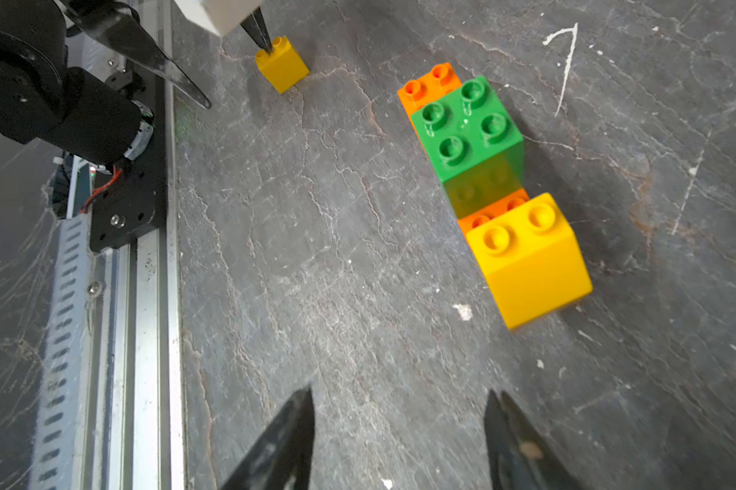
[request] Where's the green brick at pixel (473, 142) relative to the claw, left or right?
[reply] right
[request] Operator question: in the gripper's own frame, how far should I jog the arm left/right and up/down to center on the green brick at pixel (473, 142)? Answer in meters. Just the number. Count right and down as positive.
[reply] (0.02, -0.05)
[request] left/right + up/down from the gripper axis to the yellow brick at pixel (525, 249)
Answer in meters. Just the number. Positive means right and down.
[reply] (0.04, -0.02)
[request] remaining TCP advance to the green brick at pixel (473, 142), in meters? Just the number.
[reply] 0.06
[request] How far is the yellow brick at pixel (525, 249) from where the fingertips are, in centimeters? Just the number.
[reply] 6
